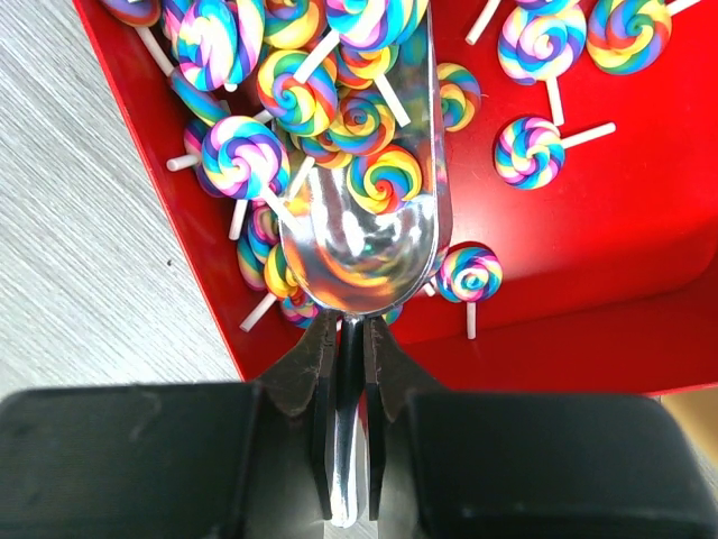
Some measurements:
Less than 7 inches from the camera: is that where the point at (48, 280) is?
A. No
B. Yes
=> A
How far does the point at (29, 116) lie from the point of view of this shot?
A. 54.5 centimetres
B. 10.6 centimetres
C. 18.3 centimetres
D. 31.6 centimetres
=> C
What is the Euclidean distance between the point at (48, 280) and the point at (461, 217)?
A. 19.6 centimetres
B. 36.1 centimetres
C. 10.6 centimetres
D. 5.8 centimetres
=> A
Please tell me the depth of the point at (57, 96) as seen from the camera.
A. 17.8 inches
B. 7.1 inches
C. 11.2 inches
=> B
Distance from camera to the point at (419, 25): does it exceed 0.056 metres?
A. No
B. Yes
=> B
